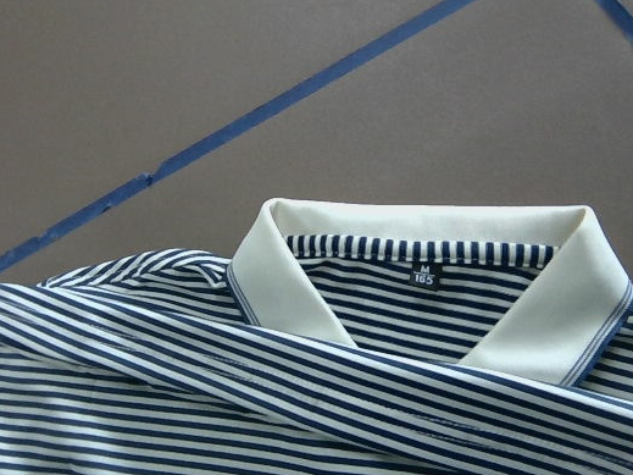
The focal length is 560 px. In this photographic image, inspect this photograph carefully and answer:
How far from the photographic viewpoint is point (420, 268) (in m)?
0.278

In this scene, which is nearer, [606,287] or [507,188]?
[606,287]

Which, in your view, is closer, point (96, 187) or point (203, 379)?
point (203, 379)

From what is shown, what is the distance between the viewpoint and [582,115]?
0.939 feet

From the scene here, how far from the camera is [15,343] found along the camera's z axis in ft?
0.972

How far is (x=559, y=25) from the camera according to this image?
304 mm

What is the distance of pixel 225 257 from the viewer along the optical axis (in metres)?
0.310

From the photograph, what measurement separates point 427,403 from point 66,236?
0.230 m

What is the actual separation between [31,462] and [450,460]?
209 millimetres

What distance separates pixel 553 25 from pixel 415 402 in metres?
0.214

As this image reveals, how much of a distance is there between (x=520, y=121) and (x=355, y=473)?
0.637 feet

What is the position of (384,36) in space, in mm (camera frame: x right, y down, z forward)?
(40, -116, 328)

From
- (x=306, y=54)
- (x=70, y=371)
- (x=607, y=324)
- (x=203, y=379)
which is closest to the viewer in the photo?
(x=607, y=324)

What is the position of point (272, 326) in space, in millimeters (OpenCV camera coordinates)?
(-22, 45, 284)

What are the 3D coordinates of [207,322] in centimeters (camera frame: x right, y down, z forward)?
(-5.4, 4.3, 28.2)

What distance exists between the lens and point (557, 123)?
0.288 m

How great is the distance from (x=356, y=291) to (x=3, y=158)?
0.821 feet

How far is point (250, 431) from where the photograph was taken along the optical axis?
0.271 metres

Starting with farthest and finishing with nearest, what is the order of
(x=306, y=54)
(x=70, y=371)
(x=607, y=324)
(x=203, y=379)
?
(x=306, y=54) → (x=70, y=371) → (x=203, y=379) → (x=607, y=324)

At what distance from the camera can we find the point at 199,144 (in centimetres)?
33.6

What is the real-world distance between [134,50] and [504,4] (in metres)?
0.229

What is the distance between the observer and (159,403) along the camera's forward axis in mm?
285

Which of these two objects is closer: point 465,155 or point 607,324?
point 607,324
